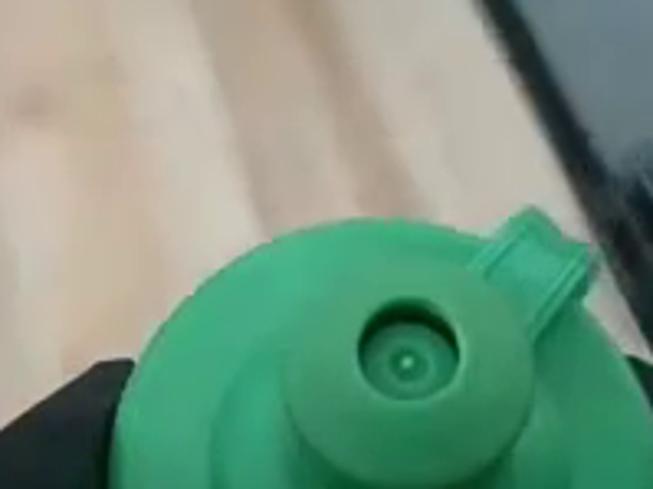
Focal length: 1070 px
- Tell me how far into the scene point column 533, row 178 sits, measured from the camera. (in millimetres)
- 477 mm
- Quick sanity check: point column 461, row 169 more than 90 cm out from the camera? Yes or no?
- No
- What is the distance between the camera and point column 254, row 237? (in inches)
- 17.6 in
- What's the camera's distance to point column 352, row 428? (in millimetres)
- 72 mm
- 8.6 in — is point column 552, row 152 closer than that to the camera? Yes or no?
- No
